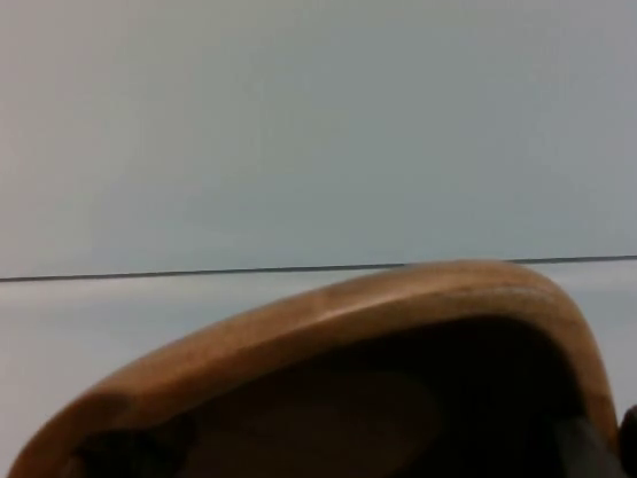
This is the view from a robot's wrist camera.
- Guess how far the point at 473,138 is from the lens.
(A) 944 millimeters (B) 445 millimeters
- B
- The point at 336,104 to the point at 13,377, how far?
(A) 300 millimeters (B) 179 millimeters
- A
- Is the point at 439,44 or the point at 13,377 the nearer one?
(A) the point at 13,377 (B) the point at 439,44
- B
- The point at 0,158: more than 200 millimeters from the lens or not?
(A) Yes (B) No
- A
- Estimate the true distance between the point at 210,311 and the point at 439,44.
(A) 335 millimeters (B) 110 millimeters (C) 231 millimeters (D) 160 millimeters
- C
